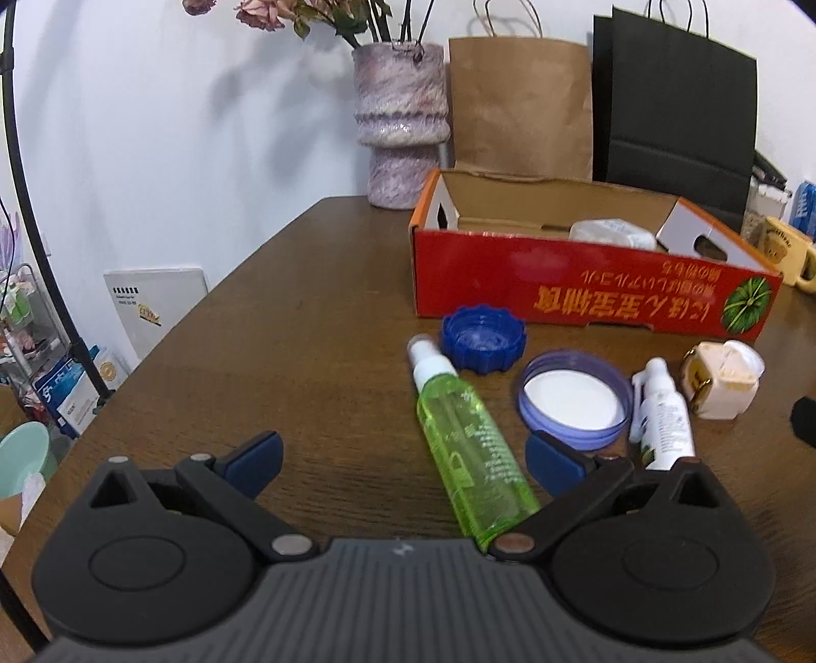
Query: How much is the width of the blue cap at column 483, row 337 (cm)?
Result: About 5.4 cm
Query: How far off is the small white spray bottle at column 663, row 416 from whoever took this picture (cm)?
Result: About 15.9 cm
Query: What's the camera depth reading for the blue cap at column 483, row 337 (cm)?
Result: About 23.8 cm
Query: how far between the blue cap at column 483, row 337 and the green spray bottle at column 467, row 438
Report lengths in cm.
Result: About 9.8 cm
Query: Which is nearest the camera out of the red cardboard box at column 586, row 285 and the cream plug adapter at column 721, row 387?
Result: The cream plug adapter
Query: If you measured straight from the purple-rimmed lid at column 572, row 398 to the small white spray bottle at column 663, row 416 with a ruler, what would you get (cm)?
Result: About 5.8 cm
